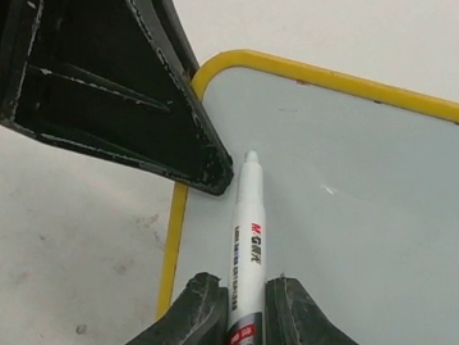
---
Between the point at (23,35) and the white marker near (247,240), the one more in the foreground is the white marker near (247,240).
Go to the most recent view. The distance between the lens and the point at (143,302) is 352 millimetres.
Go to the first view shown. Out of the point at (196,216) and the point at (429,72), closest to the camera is the point at (196,216).
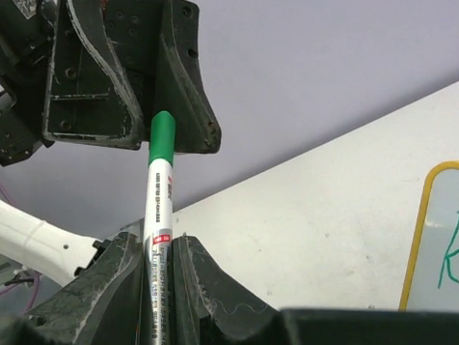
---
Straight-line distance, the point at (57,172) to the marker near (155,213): 670 millimetres.
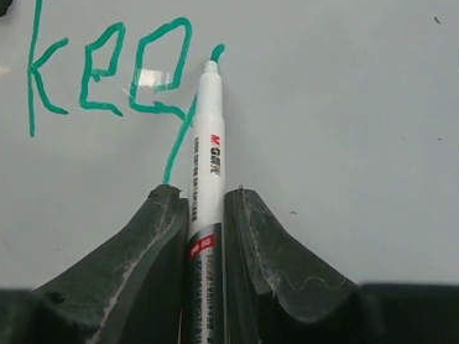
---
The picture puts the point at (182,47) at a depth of 187 millimetres.
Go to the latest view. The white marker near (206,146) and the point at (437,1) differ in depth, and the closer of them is the white marker near (206,146).
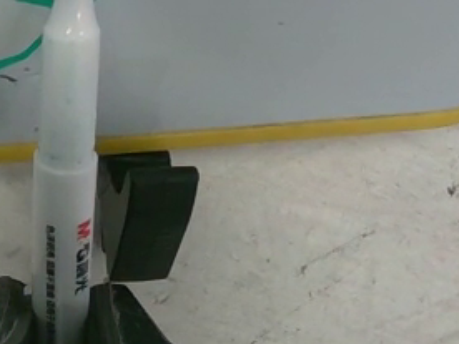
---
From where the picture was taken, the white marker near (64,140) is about 109 millimetres away.
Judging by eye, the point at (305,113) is 153 millimetres from the camera.
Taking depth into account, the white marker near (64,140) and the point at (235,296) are 80 millimetres apart.
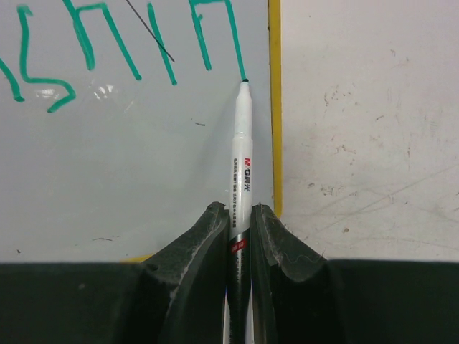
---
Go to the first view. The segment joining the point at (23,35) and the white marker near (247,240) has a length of 98 millimetres.
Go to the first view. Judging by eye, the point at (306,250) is 212 millimetres from the camera.
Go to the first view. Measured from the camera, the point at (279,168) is 204 millimetres away.
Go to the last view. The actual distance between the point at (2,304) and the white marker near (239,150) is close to 111 millimetres.
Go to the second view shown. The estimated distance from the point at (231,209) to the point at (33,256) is 362 millimetres.
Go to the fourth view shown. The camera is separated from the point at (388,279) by 191 millimetres.
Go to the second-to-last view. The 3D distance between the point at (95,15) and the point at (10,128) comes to 34 millimetres.
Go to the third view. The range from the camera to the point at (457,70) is 187 millimetres.
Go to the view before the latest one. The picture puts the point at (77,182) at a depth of 112 millimetres.
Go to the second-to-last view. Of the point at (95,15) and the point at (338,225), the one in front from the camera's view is the point at (95,15).
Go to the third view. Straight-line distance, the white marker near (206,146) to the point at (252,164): 59 millimetres.
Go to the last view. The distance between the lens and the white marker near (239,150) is 136 millimetres.
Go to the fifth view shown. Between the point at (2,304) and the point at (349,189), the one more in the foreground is the point at (2,304).
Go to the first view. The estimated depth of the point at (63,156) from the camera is 429 millimetres.
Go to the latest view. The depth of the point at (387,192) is 253 millimetres.
